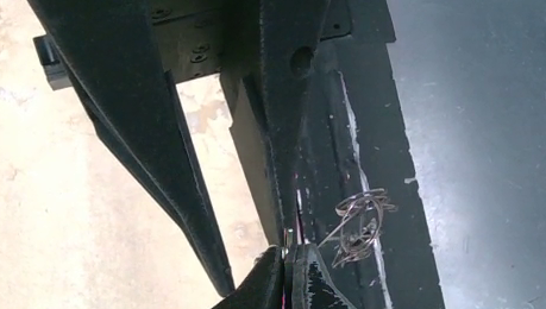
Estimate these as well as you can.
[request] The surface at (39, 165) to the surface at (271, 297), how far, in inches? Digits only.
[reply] 17.6
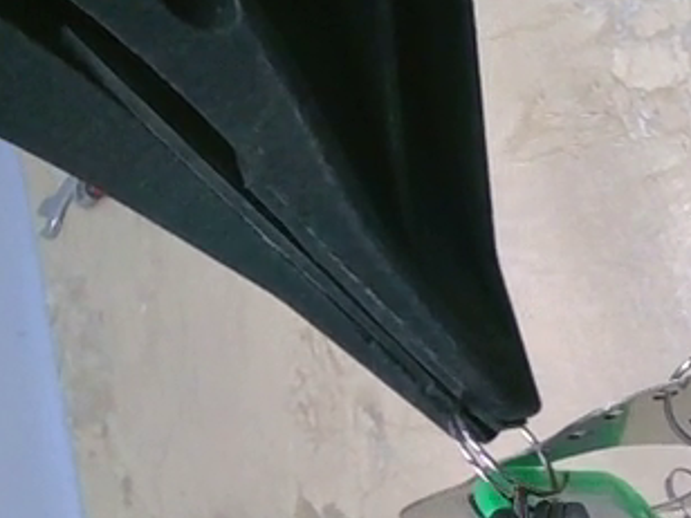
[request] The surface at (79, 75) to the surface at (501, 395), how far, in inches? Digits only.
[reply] 2.8
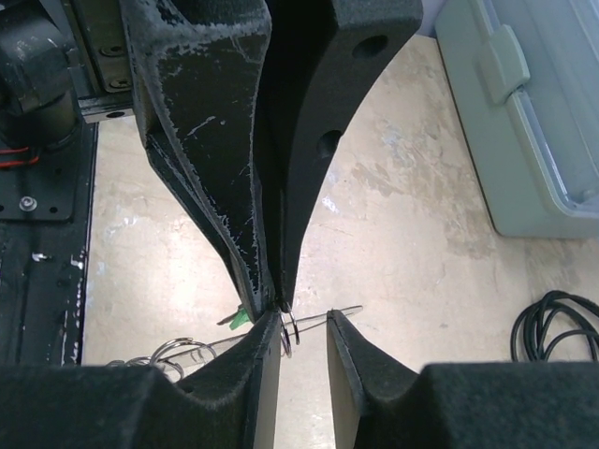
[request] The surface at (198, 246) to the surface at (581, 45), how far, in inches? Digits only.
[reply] 18.5
